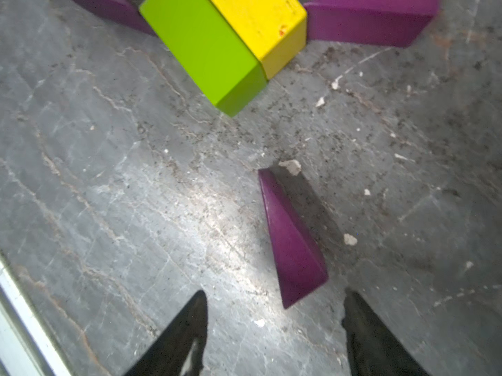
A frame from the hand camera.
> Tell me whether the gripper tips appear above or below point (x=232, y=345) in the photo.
above
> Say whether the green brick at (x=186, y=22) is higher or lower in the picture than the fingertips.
higher
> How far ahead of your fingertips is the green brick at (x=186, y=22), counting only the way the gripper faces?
~6.6 cm
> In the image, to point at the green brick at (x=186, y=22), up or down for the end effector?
up
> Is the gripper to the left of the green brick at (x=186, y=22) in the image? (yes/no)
no
